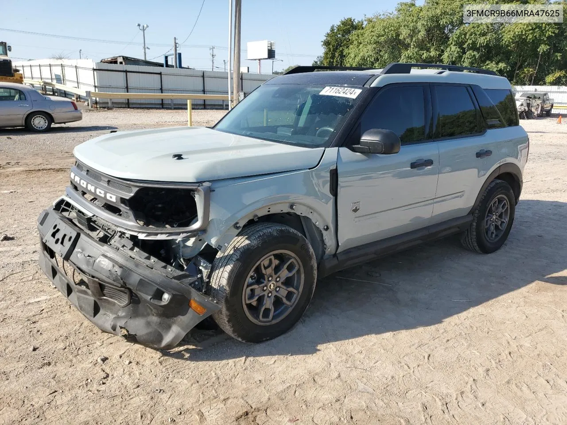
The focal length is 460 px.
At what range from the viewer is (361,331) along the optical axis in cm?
362

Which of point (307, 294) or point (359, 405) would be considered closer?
point (359, 405)

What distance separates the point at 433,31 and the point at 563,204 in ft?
117

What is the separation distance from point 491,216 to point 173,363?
4.01 metres

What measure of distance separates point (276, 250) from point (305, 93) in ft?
5.53

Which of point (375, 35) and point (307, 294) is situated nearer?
point (307, 294)

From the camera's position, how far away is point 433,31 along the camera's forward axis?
38.9 m

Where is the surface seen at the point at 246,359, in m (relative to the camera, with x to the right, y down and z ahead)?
(-0.25, 1.02, 3.19)

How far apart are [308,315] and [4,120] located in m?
14.1

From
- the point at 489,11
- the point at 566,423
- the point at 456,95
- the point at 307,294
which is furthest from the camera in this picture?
the point at 489,11

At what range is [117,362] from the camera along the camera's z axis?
3.09 meters

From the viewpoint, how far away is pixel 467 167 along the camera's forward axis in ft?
15.5

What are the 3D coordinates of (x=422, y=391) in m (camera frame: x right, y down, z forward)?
(0.89, 1.15, 2.95)

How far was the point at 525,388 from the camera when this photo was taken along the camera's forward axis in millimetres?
3018

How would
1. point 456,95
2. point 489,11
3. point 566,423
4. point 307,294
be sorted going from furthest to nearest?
point 489,11 > point 456,95 > point 307,294 > point 566,423

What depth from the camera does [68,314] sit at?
12.0 ft

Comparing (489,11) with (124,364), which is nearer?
(124,364)

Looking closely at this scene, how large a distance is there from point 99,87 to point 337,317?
105 feet

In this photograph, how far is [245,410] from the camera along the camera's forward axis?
107 inches

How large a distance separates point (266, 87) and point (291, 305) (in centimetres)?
243

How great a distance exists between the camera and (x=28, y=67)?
42062 millimetres

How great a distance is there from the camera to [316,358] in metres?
3.23

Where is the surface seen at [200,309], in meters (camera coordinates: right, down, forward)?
(-0.52, 0.61, 2.88)
